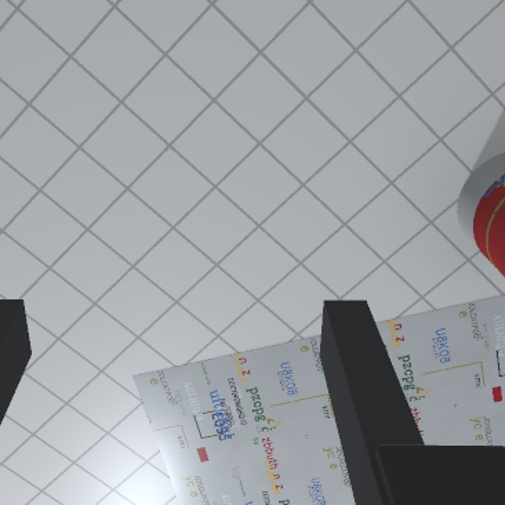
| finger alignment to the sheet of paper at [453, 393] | right by 0.116 m, then down by 0.111 m |
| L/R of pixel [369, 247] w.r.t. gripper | right |
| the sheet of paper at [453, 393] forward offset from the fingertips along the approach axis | 0.102 m |
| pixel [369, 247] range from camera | 0.238 m |
